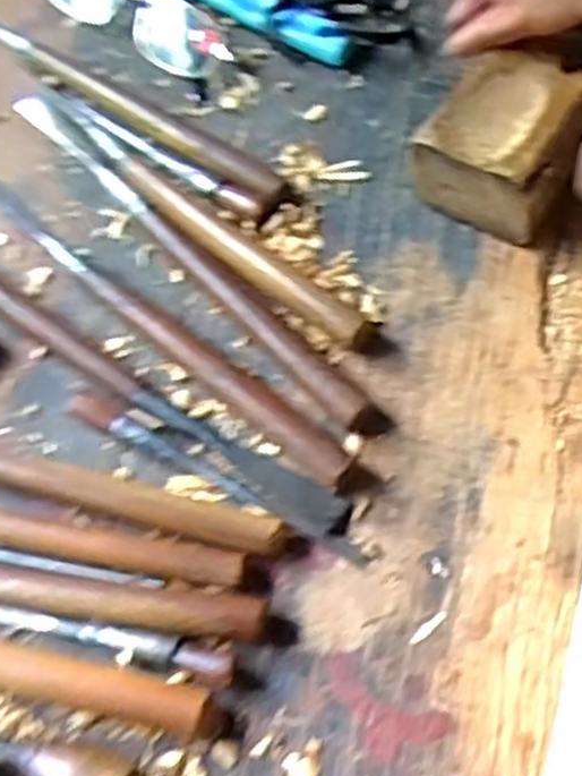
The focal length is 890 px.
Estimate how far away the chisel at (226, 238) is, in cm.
43.4
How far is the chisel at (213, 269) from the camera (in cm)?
42.6
